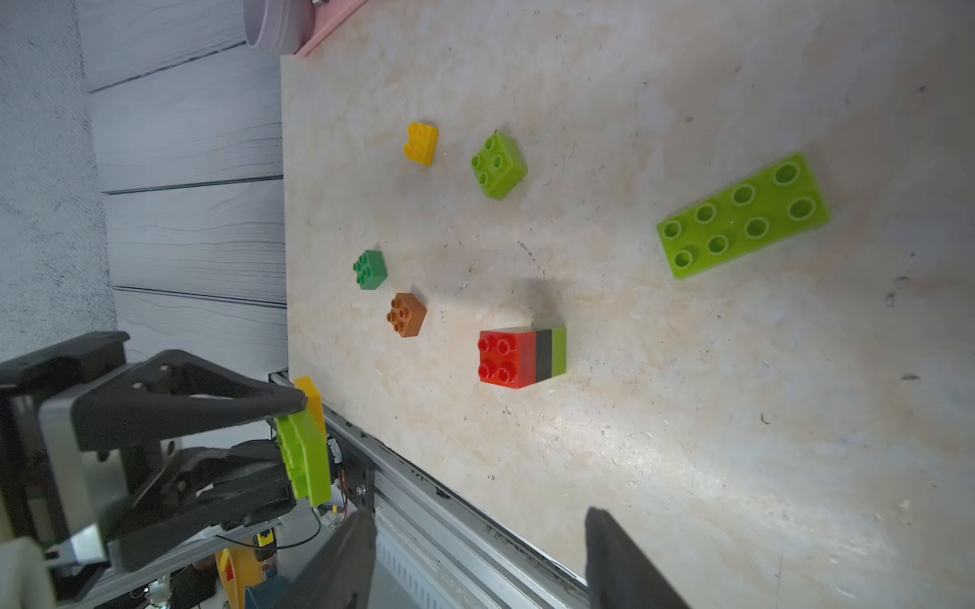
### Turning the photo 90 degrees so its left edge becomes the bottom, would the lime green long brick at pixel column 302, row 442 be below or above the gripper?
Below

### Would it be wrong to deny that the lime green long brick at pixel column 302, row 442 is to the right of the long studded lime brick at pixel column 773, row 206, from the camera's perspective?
No

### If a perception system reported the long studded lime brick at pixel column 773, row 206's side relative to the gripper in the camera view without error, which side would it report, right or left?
Right

